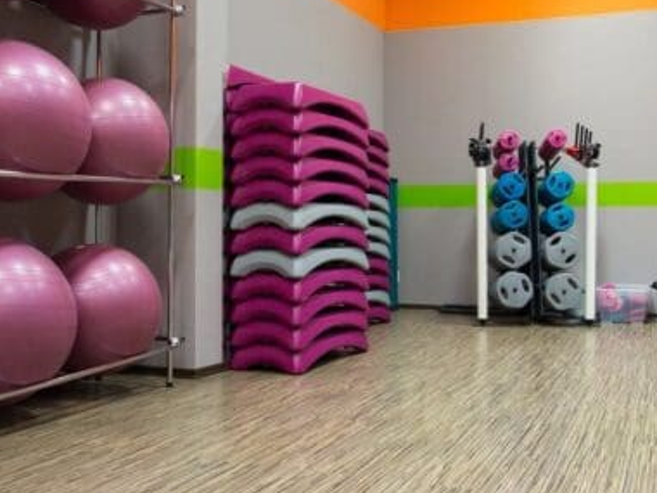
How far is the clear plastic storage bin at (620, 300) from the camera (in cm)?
560.2
